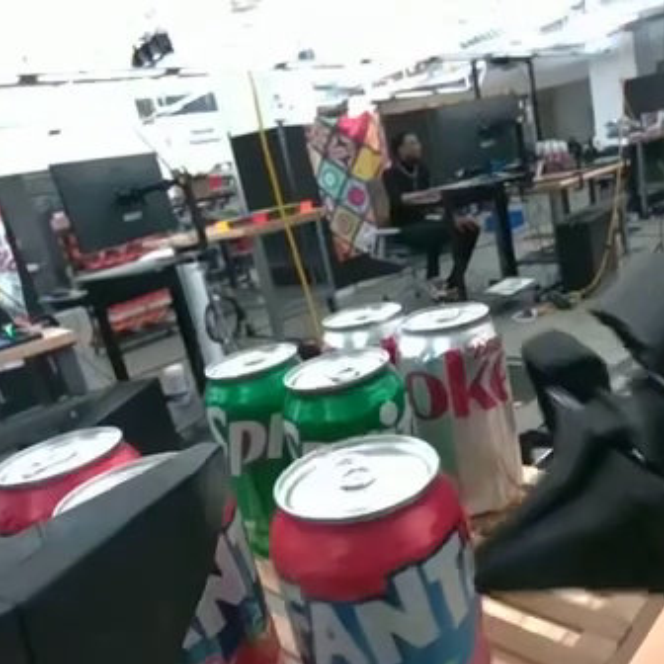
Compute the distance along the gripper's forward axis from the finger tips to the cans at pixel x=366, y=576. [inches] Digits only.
1.7
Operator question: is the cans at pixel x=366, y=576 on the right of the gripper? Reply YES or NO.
NO
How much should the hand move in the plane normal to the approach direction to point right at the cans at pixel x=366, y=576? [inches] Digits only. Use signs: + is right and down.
-0.8, 2.2
